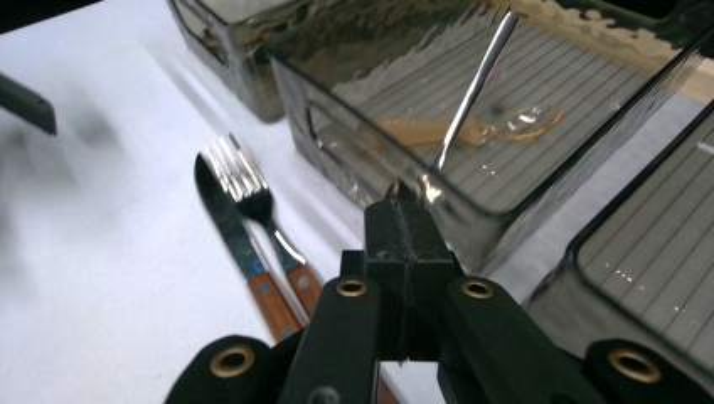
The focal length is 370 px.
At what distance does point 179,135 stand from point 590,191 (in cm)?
28.0

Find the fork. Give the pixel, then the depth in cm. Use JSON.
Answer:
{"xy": [253, 202], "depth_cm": 22.5}

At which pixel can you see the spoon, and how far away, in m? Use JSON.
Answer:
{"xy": [472, 93], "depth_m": 0.251}

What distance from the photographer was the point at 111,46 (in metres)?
0.350

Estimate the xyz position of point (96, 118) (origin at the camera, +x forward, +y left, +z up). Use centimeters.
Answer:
(28.8, 20.6, 6.6)

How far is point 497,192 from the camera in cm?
22.1

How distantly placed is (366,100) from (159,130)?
0.158m

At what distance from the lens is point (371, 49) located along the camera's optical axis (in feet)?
0.893

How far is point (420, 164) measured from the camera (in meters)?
0.140

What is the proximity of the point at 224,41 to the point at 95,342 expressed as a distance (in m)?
0.184

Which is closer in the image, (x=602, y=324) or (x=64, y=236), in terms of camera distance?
(x=602, y=324)

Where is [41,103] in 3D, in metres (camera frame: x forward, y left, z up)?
(0.226, 0.196, 0.061)

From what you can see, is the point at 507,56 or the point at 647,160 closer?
the point at 647,160

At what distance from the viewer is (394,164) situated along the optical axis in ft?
0.512

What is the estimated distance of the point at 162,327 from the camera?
0.186 m

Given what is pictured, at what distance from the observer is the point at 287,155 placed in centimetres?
25.1

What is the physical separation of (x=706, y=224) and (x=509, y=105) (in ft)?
0.436

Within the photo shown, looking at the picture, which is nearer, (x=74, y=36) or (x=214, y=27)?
(x=214, y=27)

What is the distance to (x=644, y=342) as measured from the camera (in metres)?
0.102
